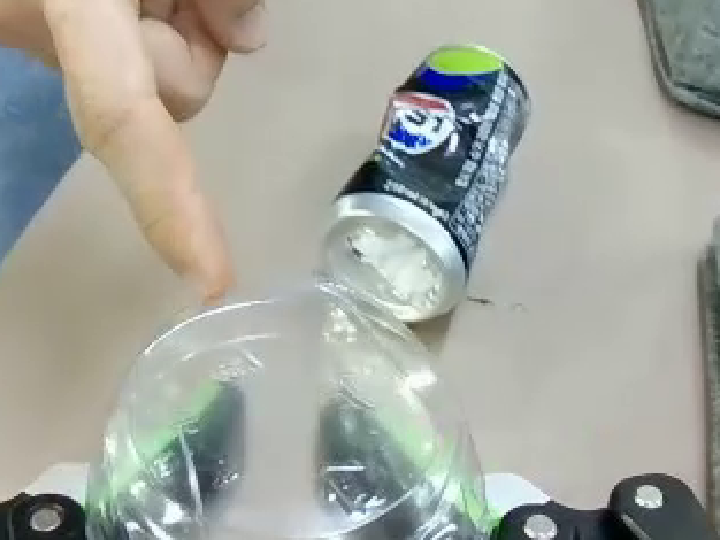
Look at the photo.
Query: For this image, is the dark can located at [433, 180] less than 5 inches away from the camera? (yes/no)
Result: No
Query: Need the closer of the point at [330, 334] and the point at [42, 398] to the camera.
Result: point at [330, 334]
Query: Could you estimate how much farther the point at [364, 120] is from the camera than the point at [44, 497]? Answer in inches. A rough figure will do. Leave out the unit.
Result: 11
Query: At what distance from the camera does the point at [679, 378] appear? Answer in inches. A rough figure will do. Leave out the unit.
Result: 12
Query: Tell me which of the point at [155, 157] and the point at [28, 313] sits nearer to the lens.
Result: point at [155, 157]
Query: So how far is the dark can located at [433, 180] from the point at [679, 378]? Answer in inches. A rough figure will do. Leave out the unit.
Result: 5
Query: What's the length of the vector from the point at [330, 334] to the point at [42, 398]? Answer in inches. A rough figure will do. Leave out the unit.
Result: 7
